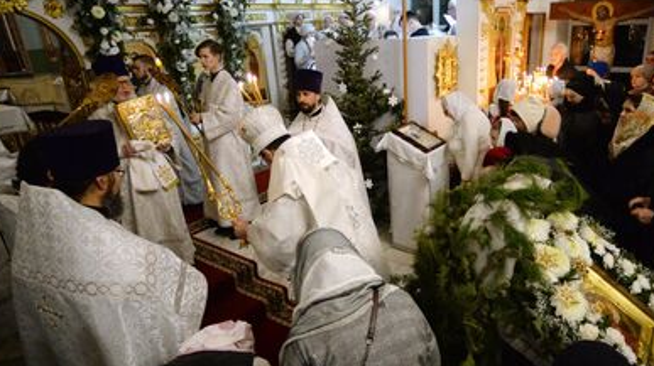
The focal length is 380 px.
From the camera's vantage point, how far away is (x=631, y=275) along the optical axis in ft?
6.83

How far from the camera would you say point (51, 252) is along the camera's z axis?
6.04ft

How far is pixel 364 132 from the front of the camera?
5.41m

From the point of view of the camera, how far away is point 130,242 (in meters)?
1.96

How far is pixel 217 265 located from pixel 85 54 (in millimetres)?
5243

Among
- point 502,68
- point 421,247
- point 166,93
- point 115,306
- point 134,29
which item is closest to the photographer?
point 115,306

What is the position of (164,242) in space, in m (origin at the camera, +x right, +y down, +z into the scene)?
(-1.57, 0.57, 4.24)

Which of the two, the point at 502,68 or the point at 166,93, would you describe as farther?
the point at 502,68

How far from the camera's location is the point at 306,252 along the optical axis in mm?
1938

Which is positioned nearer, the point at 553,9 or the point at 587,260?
the point at 587,260

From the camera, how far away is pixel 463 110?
14.3 feet

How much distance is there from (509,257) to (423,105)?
416 cm

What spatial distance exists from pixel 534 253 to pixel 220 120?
4.01 metres

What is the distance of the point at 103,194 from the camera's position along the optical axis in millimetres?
2124

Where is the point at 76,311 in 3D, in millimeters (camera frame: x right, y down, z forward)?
(-1035, 535, 1895)

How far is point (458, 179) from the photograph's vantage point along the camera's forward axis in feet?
18.4

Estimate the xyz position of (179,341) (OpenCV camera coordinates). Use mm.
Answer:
(-676, 760, 2076)

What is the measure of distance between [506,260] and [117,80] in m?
4.18

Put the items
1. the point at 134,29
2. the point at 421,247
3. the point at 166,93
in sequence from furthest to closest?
the point at 134,29 > the point at 166,93 > the point at 421,247

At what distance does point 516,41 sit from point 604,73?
77.5 inches

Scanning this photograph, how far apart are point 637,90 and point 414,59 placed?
327 centimetres

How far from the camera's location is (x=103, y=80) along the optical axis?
425 cm

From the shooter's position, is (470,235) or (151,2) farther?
(151,2)
